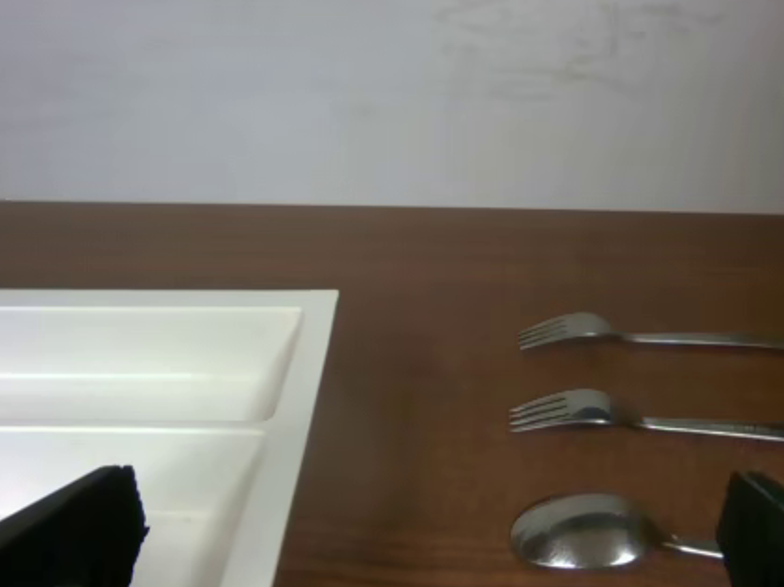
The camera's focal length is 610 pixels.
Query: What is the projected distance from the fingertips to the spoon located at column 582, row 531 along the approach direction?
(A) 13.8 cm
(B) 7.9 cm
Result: A
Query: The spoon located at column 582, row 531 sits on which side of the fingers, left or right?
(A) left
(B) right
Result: B
